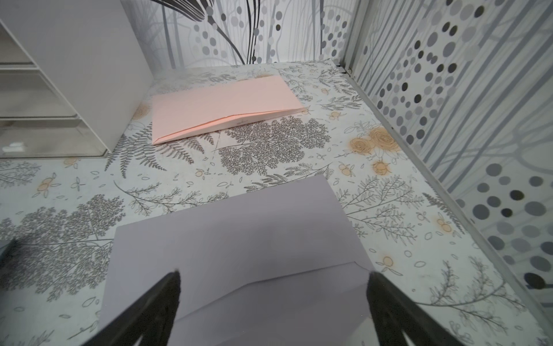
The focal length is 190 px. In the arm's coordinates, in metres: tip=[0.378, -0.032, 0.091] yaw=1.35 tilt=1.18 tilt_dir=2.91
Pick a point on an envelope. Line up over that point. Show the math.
Envelope: at (198, 111)
Going straight down, the gripper lands at: (271, 309)
Error right in the picture ≈ -0.114 m
Error up in the picture ≈ 0.231 m
Picture right, in the arm's axes = (cos(yaw), sin(yaw)) = (cos(1.35), sin(1.35)) = (0.219, 0.976)
Picture up, in the arm's axes = (-sin(yaw), cos(yaw)) = (-0.976, 0.219)
Move = error right · picture right + error up · picture up = -0.114 · (0.219, 0.976) + 0.231 · (-0.976, 0.219) = (-0.250, -0.061) m
New position = tip + move = (0.378, -0.032) + (-0.250, -0.061) = (0.128, -0.093) m
Length of the move = √((-0.250)² + (-0.061)²) = 0.257 m
Lined up before moving (within 0.02 m)? 0.257 ≥ 0.02, so no
